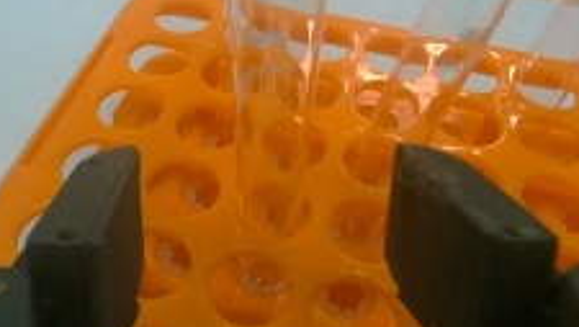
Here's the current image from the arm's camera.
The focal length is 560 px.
**Question:** What's the distance to the spot at pixel (477, 6) from the camera position (centimeters)? Tell me briefly.
**Answer:** 11.3 cm.

**Question:** Need depth of the spot at pixel (487, 276) from the camera. Measure in centimeters. Answer in a sentence.
**Answer:** It's about 7.5 cm away.

**Question:** So how far away from us is the spot at pixel (258, 317) in this picture (centimeters)? Tell me briefly.
**Answer:** Around 11.4 cm.

